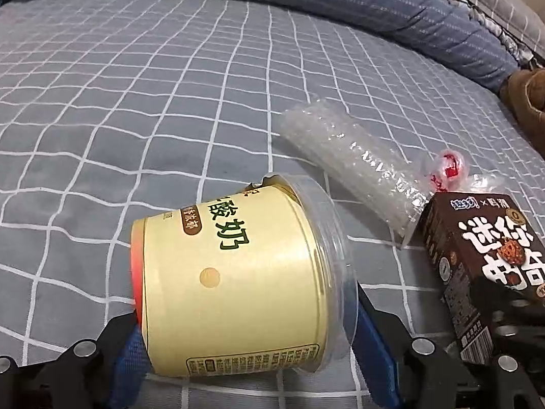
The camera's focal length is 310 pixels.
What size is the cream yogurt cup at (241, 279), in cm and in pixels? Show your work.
True size: about 6.3 cm
Edges: (223, 196), (263, 372)
Size in pixels = sqrt((263 - 223)^2 + (372 - 196)^2) = 180 px
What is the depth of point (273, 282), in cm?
9.1
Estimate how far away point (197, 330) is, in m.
0.088
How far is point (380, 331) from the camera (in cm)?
8.1
